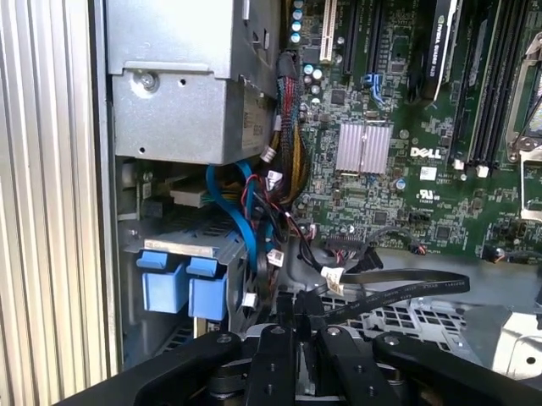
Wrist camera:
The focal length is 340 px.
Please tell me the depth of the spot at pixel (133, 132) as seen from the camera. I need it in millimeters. about 179 mm
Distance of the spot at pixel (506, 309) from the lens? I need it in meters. about 0.239 m
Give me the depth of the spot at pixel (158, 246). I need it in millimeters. about 203 mm
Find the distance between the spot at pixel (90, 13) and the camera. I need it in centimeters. about 16.5 cm
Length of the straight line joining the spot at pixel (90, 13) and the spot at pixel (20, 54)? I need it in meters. about 0.269 m
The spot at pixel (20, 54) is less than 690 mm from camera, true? yes
